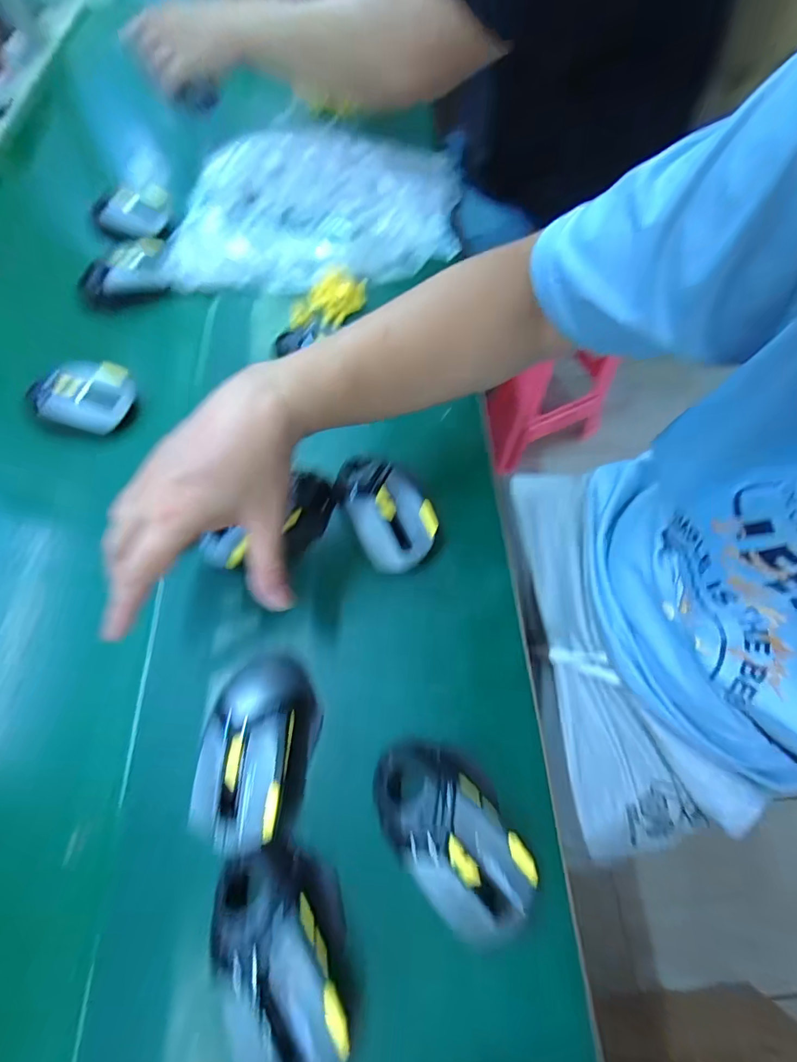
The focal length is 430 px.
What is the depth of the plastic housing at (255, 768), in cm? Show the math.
Edge pixels: (281, 654), (229, 858)
Real size ~ 14.5 cm
Size in pixels = sqrt((281 - 229)**2 + (858 - 654)**2) = 211 px
Depth = focal length * real size / size in pixels = 430 * 14.5 / 211 = 29.5 cm
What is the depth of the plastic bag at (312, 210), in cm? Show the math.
Edge pixels: (165, 259), (461, 250)
Real size ~ 38.1 cm
Size in pixels = sqrt((461 - 165)**2 + (259 - 250)**2) = 296 px
Depth = focal length * real size / size in pixels = 430 * 38.1 / 296 = 55.3 cm
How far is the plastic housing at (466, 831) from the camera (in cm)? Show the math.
Edge pixels: (391, 747), (518, 933)
Real size ~ 14.5 cm
Size in pixels = sqrt((518 - 391)**2 + (933 - 747)**2) = 225 px
Depth = focal length * real size / size in pixels = 430 * 14.5 / 225 = 27.7 cm
